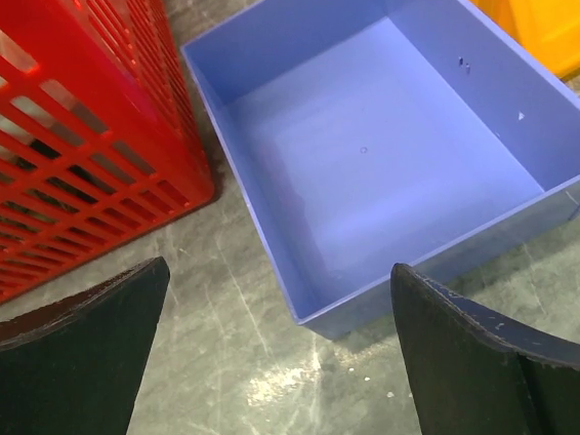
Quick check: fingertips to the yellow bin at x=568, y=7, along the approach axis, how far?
Looks like 22.6 centimetres.

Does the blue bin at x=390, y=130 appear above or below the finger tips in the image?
In the image, the blue bin at x=390, y=130 is above the finger tips.

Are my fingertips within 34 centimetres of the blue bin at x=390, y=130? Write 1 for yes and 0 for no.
1

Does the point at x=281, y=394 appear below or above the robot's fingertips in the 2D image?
The point at x=281, y=394 appears below the robot's fingertips in the 2D image.

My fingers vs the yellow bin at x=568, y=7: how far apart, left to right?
Close to 20.3 centimetres to the right.

